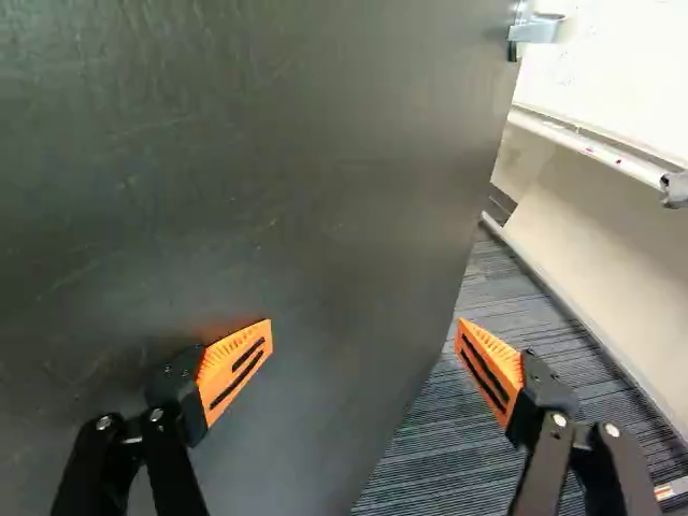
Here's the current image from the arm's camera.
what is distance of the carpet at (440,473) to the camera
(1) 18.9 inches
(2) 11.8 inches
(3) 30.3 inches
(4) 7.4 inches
(3) 30.3 inches
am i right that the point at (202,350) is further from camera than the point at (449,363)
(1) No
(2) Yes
(1) No
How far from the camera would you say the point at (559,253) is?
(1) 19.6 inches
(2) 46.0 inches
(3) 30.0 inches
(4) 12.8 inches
(2) 46.0 inches
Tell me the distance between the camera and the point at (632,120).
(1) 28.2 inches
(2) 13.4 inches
(1) 28.2 inches
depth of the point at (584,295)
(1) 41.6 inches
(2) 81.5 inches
(1) 41.6 inches
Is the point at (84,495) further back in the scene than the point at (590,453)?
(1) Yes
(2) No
(2) No
